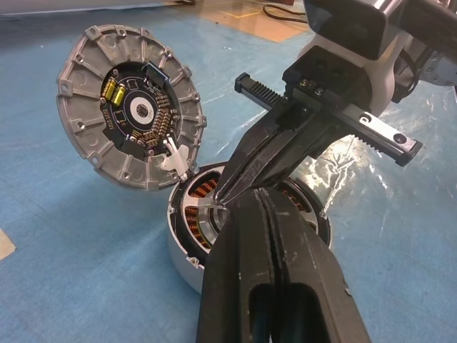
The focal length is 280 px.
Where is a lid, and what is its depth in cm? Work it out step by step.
Position in the image: (132, 118)
Endpoints: (73, 50), (193, 170)
Span in the image = √((193 − 73)² + (170 − 50)²) = 170 px
Physical span ≈ 8.6 cm
Depth = focal length × physical span / span in the image = 280 × 8.6 / 170 = 14.2 cm
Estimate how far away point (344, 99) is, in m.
0.141
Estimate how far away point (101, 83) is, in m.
0.134
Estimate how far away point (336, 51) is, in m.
0.148
